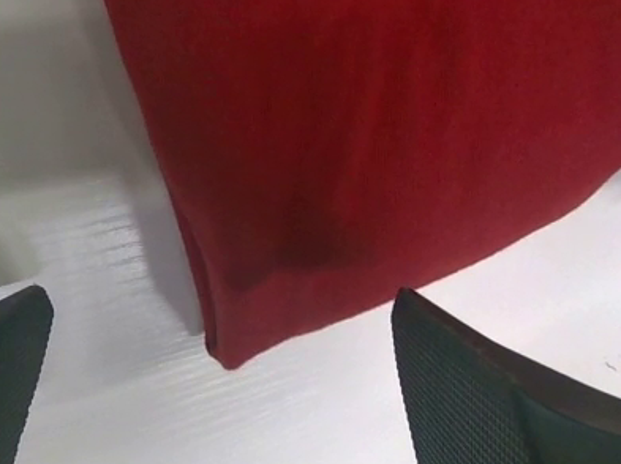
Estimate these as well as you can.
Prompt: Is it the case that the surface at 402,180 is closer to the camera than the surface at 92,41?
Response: Nope

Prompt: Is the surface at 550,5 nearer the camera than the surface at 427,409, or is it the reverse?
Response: surface at 427,409

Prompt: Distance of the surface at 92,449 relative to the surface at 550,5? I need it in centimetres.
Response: 19.2

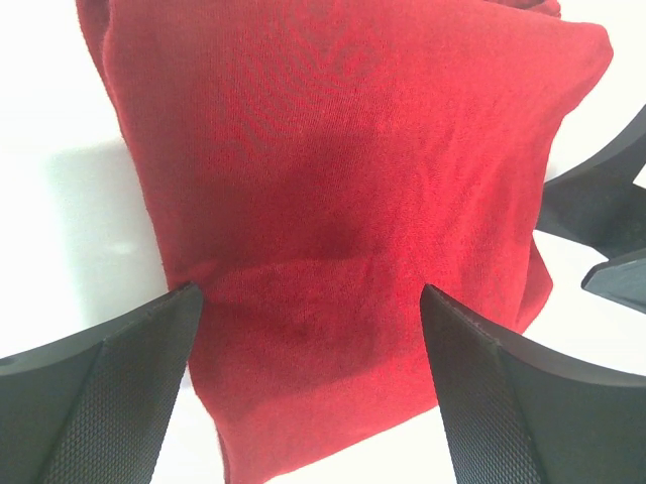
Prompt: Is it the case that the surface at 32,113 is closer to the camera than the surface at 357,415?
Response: Yep

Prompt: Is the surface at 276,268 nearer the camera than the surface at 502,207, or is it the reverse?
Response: surface at 276,268

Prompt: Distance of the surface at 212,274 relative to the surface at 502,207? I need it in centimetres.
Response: 13.7

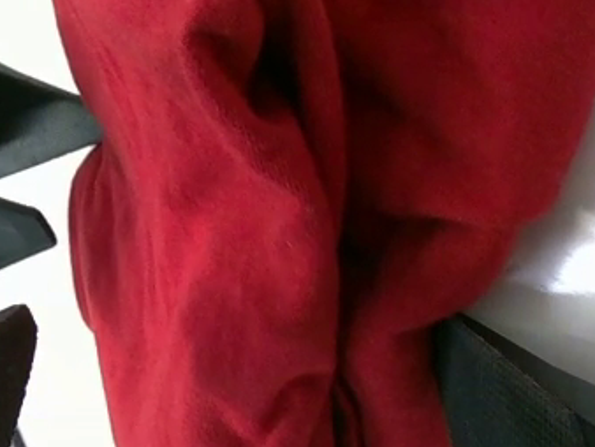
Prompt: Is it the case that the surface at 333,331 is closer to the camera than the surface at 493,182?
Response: Nope

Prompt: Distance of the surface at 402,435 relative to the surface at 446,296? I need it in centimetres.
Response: 3.8

